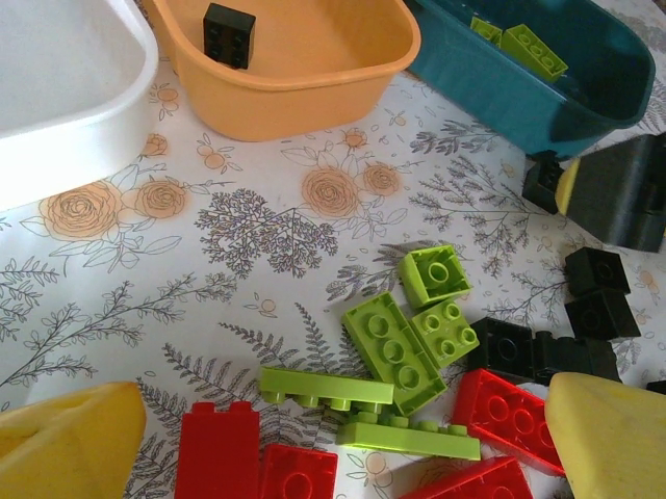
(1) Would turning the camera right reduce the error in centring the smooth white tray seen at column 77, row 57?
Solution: no
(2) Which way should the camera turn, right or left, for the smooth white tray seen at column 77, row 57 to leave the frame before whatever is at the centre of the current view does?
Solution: right
